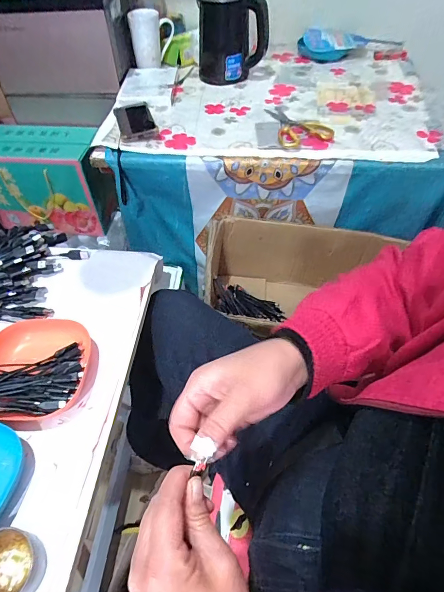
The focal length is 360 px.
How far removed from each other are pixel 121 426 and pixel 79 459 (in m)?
0.51

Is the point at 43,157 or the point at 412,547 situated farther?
the point at 43,157

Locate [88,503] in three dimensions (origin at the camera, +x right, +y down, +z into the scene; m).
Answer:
(-0.140, 0.218, 0.357)

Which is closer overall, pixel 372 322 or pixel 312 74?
pixel 372 322

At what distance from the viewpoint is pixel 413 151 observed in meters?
0.75

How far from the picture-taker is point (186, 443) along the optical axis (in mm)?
282

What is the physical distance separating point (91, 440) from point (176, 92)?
83.5cm

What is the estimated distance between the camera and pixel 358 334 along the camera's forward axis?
33.6 centimetres

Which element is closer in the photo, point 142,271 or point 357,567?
point 357,567

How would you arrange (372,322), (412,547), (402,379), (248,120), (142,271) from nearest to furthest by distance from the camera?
(412,547)
(402,379)
(372,322)
(142,271)
(248,120)

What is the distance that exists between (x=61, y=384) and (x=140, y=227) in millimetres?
542

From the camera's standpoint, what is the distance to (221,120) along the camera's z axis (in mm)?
843

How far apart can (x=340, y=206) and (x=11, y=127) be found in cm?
87.2

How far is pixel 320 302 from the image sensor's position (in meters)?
0.35

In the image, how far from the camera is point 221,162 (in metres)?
0.74

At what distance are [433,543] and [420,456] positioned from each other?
4.7 centimetres

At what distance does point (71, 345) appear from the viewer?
0.46m

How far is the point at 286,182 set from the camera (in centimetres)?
76.2

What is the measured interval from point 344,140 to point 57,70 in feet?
2.28

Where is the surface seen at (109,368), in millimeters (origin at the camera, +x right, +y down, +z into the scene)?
(-147, 95, 455)

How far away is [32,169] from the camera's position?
88.8 centimetres

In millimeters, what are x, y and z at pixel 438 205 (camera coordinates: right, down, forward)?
(430, -177, 771)

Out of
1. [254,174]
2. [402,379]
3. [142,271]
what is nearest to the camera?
[402,379]
